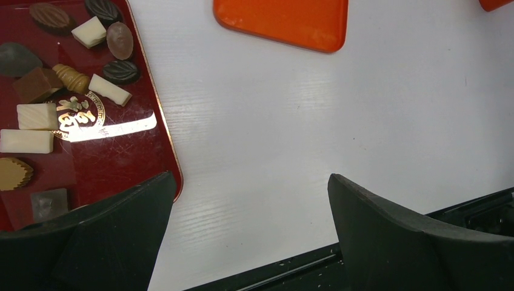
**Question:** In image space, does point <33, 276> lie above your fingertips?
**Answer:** No.

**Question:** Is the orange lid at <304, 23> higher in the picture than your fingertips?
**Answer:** Yes.

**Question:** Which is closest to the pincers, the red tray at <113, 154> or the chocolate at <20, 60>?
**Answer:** The red tray.

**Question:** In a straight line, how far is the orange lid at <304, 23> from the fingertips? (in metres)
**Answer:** 0.282 metres.

